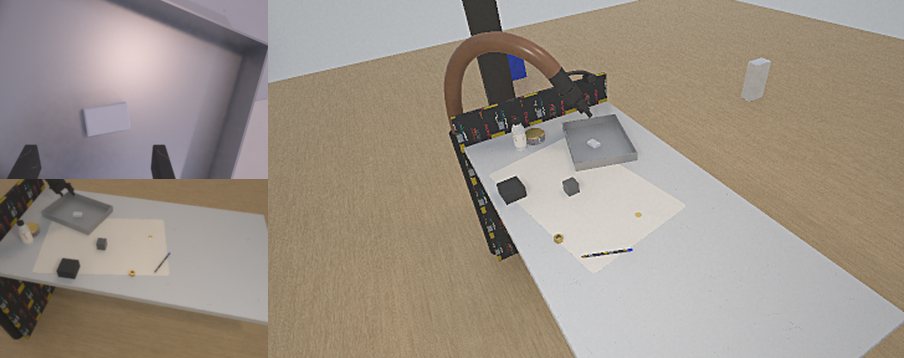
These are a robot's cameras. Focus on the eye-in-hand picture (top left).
Operator: How much lateral travel brings the tool tip in line with the block?
Robot: 0.003 m to the right
Operator: What is the forward (approach-axis) distance from the jaw tips to the block?
Robot: about 0.106 m
